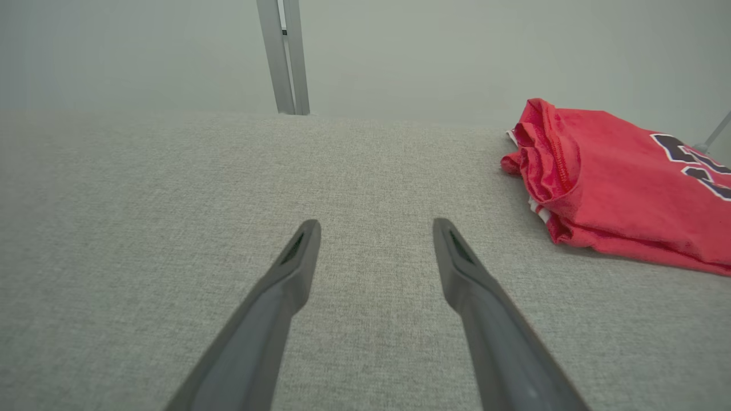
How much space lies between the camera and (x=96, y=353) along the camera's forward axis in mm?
130

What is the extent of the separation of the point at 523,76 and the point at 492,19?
13.6cm

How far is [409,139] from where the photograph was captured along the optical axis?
0.31 m

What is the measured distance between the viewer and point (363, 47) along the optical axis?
1.852 ft

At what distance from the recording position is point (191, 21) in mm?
552

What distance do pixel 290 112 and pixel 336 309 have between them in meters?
0.60

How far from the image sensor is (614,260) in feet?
0.60

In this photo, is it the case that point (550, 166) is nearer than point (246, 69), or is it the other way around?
point (550, 166)

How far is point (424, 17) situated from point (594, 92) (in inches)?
15.68

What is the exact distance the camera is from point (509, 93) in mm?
601

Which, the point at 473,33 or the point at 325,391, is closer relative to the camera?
the point at 325,391

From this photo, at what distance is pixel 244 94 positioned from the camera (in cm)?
64.4

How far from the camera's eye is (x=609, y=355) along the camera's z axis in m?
0.14

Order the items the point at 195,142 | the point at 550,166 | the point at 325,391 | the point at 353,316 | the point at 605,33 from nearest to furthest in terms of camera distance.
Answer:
1. the point at 325,391
2. the point at 353,316
3. the point at 550,166
4. the point at 195,142
5. the point at 605,33

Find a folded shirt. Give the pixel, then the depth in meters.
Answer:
(622, 189), 0.200 meters

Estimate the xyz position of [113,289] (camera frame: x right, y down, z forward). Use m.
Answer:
(-0.142, 0.049, 0.154)

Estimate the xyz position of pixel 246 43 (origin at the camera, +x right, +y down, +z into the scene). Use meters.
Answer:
(-0.243, -0.331, 0.573)

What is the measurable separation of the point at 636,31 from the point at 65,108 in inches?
51.60
